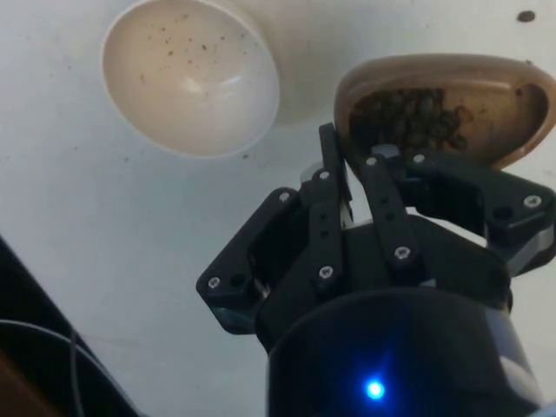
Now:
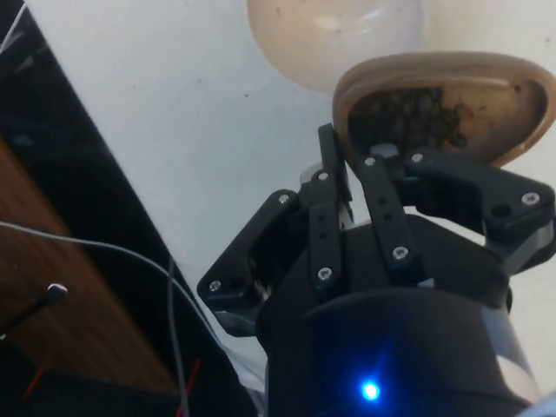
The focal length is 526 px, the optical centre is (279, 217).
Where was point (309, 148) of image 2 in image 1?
[197, 206]
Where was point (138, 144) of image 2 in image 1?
[19, 215]
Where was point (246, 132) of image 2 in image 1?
[131, 194]
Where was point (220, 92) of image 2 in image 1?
[98, 157]
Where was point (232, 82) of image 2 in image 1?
[109, 146]
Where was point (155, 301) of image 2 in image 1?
[64, 374]
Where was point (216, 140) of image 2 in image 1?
[101, 204]
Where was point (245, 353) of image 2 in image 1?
out of view
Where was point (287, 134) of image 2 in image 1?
[172, 193]
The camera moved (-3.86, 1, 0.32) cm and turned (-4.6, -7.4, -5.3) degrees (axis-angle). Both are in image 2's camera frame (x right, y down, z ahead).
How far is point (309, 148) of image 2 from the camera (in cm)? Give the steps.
Match in image 1: (197, 206)
Lens distortion: small
With the camera's turn undone = (197, 206) rotated by (4.6, 7.4, 5.3) degrees = (269, 160)
Shift in x = 269 - 309 = -40 px
Pixels from centre = 269 - 279 = -10 px
Depth = (focal length * move right - pixels from centre * move ahead) / shift = (526 * (-3.86) - (-10) * 0.32) / (-40) = (-2030.36 - (-3.2)) / (-40) = -2027.16 / (-40) = 50.7 cm
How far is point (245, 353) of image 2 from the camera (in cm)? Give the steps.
Match in image 1: out of view, so can't triangulate
Depth ~ 87.1 cm
